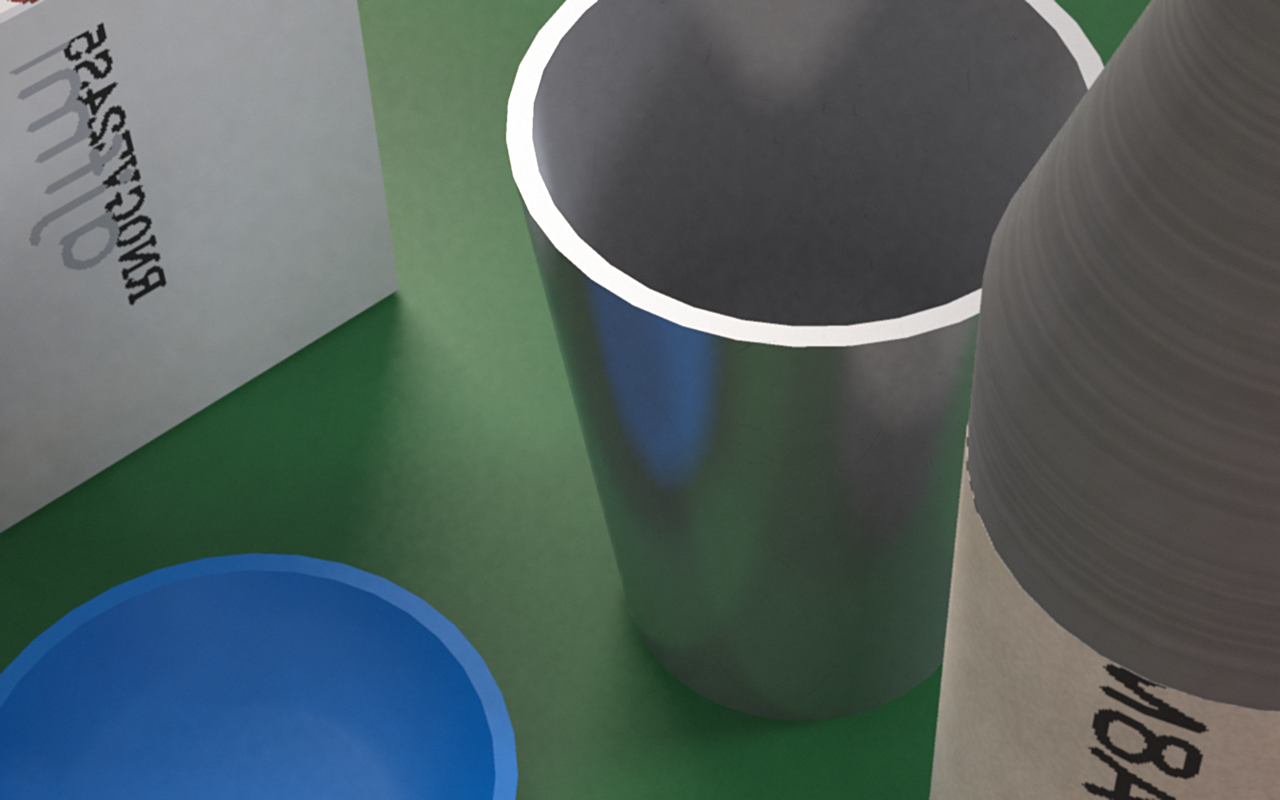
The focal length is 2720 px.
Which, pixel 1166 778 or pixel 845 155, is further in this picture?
pixel 845 155

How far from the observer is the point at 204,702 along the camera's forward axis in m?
0.390

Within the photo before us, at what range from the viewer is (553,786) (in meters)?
0.384

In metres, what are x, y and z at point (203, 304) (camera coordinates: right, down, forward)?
(-0.067, -0.015, 0.414)

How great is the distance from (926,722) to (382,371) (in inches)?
4.20

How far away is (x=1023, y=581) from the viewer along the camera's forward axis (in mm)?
262

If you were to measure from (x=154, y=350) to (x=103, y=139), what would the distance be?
0.045m

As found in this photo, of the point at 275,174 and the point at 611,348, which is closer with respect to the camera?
the point at 611,348

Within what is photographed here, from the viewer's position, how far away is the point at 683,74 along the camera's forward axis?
1.202 ft

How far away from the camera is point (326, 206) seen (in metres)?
0.420

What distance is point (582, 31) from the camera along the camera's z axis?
1.142 feet

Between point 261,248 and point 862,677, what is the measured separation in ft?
0.374

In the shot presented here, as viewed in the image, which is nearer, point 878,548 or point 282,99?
point 878,548

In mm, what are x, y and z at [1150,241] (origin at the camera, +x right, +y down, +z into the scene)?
(43, -13, 230)

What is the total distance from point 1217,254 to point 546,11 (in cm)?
27.6

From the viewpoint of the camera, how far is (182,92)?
0.384 metres

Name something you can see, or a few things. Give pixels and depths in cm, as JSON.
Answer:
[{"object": "cup", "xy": [795, 219], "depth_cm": 38.9}]

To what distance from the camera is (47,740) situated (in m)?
0.382
